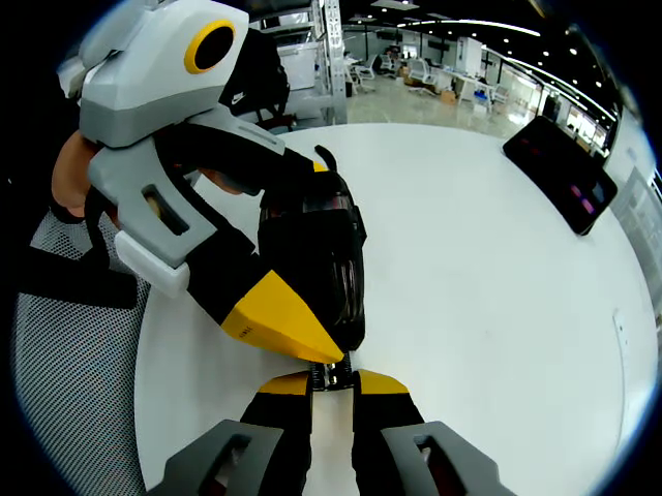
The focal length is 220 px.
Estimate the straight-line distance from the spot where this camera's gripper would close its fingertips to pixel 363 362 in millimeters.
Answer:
16

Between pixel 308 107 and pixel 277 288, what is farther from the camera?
pixel 308 107

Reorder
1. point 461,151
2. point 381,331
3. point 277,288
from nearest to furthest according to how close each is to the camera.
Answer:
point 277,288, point 381,331, point 461,151

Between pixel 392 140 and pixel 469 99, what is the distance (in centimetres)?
438.1

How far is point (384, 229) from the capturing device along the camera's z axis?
0.186m

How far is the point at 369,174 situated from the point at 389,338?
180mm

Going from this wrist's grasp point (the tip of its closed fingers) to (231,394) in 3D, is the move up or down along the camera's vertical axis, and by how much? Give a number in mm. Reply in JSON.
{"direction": "down", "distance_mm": 28}

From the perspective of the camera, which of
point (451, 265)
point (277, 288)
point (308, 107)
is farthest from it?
point (308, 107)

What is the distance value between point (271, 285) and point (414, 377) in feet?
0.353

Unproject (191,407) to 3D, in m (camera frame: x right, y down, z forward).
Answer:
(-0.104, 0.107, 0.110)

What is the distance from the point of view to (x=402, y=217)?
0.193 m

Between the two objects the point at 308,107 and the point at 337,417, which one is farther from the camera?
the point at 308,107

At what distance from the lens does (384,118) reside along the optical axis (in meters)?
2.103

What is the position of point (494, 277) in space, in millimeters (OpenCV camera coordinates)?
(139, 13, 152)

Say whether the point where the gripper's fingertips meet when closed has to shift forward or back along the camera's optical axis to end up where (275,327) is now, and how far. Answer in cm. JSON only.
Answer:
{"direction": "back", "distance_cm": 5.3}

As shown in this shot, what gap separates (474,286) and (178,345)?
0.807 feet

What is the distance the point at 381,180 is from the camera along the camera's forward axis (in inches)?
8.87

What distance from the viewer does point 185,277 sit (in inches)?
2.49

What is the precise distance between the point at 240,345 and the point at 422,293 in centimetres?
13.8

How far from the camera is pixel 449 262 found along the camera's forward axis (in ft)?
0.534

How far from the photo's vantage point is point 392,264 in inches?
6.57

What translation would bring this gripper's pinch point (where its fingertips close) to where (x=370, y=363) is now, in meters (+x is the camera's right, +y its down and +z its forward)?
(0.020, 0.002, 0.003)

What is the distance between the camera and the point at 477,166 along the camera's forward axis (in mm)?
244

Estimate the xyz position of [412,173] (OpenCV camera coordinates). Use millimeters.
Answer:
(93, -106, 232)

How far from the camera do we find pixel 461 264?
0.529 ft

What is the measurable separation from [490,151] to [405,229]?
293mm
